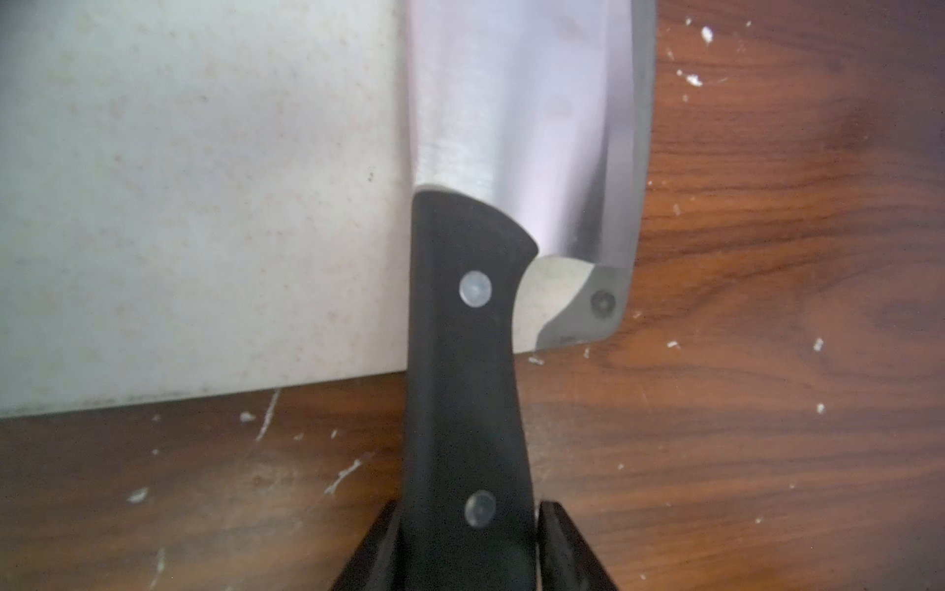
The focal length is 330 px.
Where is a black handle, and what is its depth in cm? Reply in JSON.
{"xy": [464, 438], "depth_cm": 7.9}
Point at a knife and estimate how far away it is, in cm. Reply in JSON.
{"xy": [529, 77], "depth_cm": 9.3}
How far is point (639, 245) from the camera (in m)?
0.11
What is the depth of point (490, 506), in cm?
7.8
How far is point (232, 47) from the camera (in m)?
0.08
